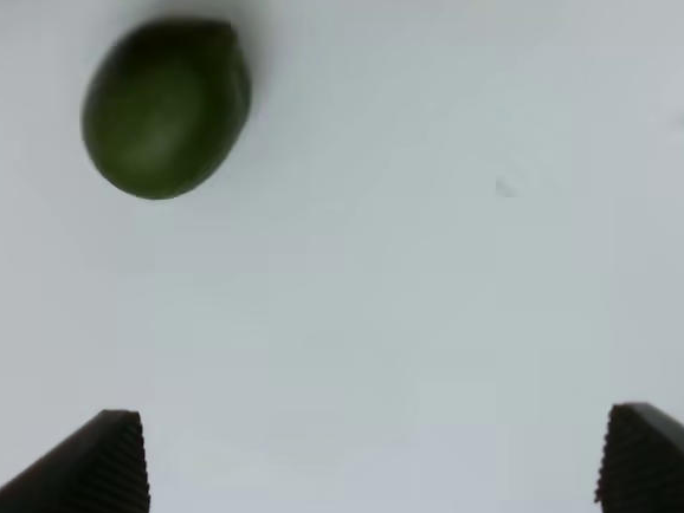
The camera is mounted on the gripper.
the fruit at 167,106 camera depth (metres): 0.24
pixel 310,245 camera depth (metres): 0.33
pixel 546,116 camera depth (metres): 0.29
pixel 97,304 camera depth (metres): 0.37
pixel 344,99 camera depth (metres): 0.30
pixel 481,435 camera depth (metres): 0.35
